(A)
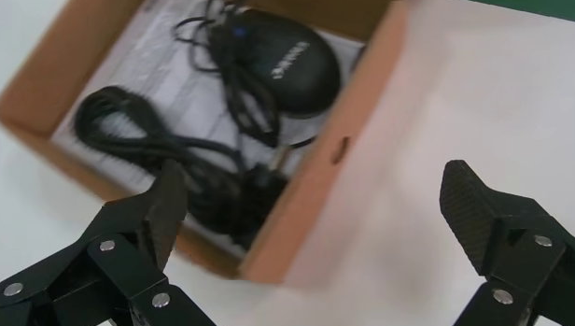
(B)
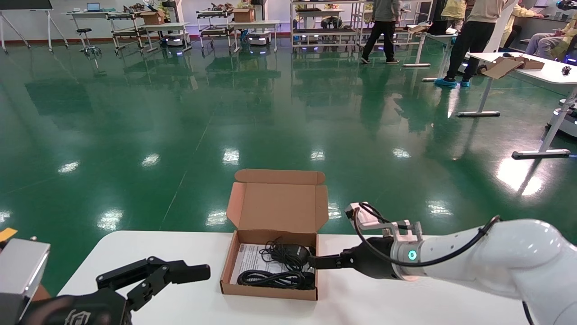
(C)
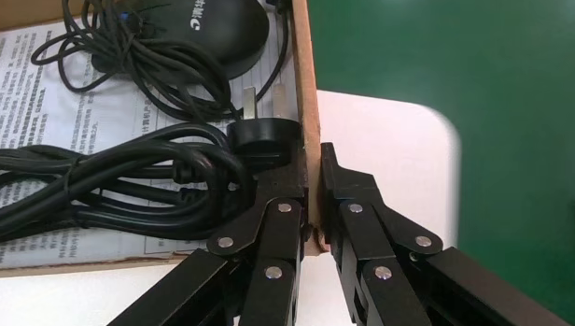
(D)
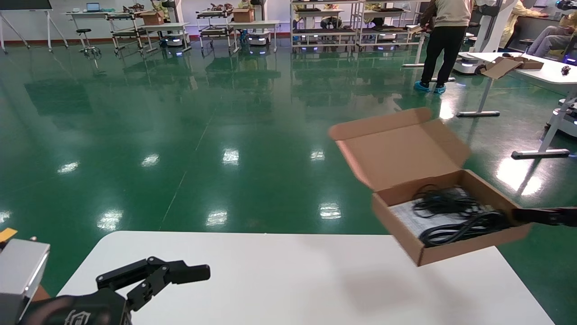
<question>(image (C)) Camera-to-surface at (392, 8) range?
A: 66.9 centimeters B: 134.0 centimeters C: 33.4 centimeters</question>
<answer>B</answer>
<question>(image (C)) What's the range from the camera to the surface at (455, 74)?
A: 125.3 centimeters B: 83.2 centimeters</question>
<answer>A</answer>
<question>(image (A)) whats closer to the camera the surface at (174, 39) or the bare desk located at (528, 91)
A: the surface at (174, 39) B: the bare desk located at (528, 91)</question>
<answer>B</answer>
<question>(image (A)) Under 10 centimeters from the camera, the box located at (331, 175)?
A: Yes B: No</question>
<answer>B</answer>
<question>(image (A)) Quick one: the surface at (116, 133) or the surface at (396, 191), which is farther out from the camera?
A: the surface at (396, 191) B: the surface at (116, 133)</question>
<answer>B</answer>
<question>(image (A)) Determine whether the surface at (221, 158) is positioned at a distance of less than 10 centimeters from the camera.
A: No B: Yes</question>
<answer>A</answer>
